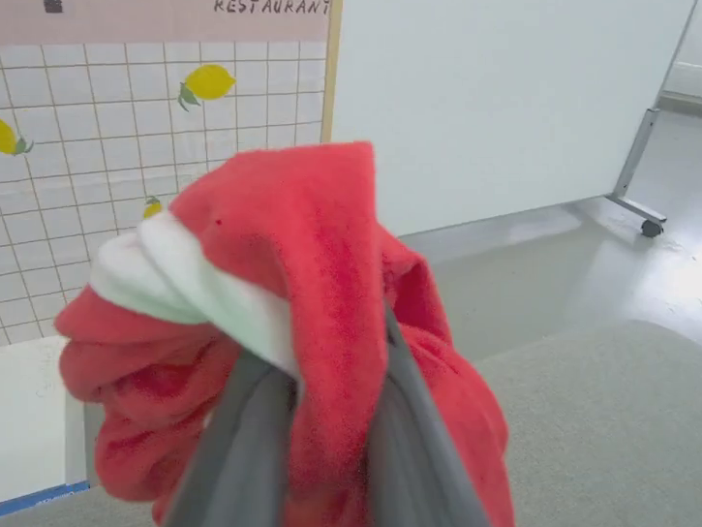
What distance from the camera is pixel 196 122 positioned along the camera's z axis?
67.8cm

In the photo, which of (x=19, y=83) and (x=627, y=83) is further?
(x=627, y=83)

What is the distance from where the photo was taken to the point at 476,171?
1276 millimetres

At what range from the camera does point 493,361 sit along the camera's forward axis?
22.75 inches

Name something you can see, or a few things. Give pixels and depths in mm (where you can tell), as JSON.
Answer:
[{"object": "shorts", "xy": [308, 297]}, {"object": "white panel", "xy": [511, 54], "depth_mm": 1110}]

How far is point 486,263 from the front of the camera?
53.86 inches

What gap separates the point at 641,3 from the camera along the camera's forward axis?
3.976ft

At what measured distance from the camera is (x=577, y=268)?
1401 millimetres

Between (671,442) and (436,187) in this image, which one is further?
(436,187)

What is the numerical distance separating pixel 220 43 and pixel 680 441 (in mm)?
709

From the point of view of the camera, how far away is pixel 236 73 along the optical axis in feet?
2.191

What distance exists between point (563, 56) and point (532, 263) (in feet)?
1.790

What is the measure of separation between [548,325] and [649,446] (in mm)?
730

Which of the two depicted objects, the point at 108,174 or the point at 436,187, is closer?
the point at 108,174

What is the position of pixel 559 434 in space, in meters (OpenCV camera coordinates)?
(0.197, 0.163, 0.481)

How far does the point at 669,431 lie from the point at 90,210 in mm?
768

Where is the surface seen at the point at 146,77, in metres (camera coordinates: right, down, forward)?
(-0.279, -0.254, 0.613)

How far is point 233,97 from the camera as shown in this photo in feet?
2.250
